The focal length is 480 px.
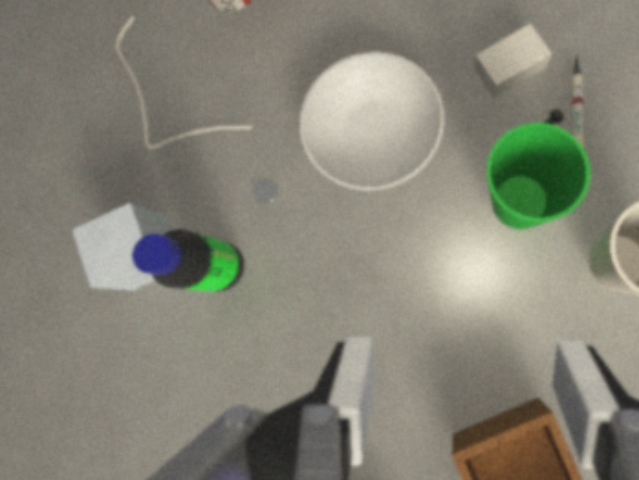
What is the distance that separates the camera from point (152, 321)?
1.658 ft

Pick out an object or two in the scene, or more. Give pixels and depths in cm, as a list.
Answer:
- pen (577, 103): 41.1 cm
- cup (537, 174): 40.5 cm
- bottle (189, 261): 40.8 cm
- block (511, 61): 41.5 cm
- coin (264, 191): 49.2 cm
- bowl (372, 121): 47.1 cm

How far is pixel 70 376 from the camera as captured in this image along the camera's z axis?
51.9 cm

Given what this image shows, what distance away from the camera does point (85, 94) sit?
0.564 metres

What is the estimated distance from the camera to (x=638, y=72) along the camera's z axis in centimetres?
40.9

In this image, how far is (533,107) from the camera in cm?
43.2

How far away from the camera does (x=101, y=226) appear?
0.470m

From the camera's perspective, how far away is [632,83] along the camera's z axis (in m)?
0.409

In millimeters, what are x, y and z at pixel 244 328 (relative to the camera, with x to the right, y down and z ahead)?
(-64, 82, 479)

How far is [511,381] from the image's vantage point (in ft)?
1.327

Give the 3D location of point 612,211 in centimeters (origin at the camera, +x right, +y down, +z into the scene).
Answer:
(26.9, -2.6, 39.9)
